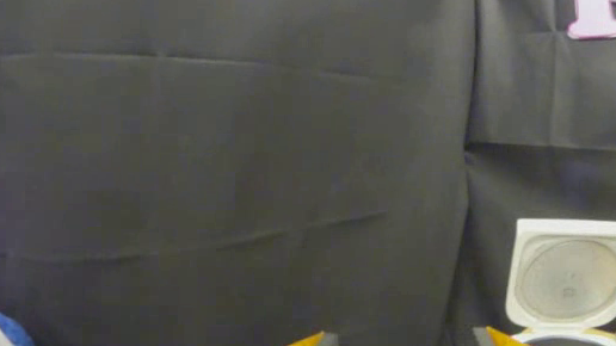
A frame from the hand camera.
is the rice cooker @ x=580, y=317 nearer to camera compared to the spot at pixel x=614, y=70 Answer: yes
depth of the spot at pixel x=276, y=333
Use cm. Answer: about 88.7 cm
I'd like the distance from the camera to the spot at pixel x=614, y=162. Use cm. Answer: about 79.8 cm
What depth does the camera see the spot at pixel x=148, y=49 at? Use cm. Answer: about 70.6 cm
